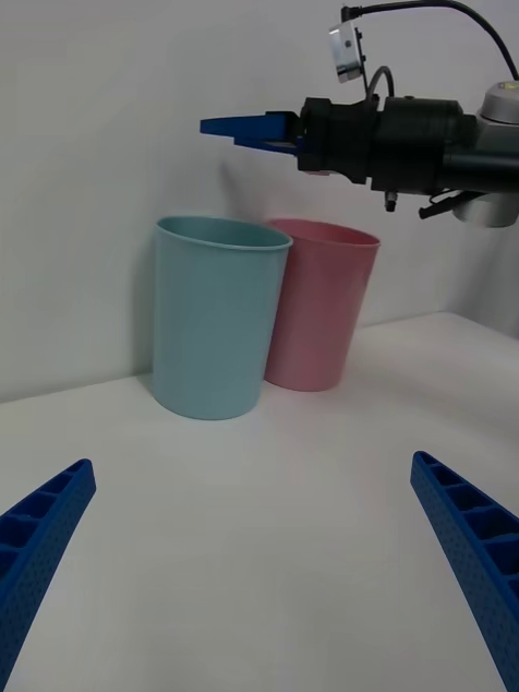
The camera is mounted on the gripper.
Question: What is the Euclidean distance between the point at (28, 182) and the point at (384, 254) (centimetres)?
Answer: 61.6

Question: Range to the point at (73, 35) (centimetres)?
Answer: 42.1

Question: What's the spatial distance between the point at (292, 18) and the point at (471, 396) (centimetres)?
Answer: 58.1

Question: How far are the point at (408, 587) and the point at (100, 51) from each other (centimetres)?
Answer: 57.7

